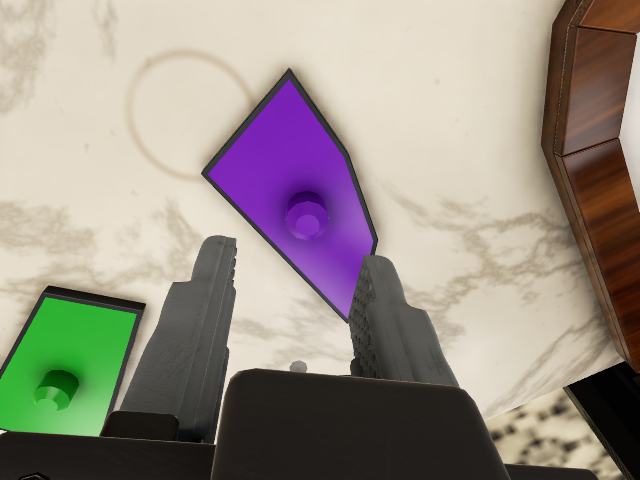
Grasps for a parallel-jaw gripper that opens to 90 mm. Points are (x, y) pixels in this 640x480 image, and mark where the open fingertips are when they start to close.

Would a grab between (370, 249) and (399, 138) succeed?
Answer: No

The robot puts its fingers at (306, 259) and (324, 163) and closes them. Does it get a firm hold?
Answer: Yes

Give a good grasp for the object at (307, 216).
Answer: [[266, 215], [348, 209]]

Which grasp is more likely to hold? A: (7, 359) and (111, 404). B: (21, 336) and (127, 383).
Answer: A

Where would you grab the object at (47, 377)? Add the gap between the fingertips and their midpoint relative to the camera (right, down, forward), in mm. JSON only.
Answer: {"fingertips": [[8, 359], [107, 408]], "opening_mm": 67, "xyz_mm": [-164, 92, 284]}

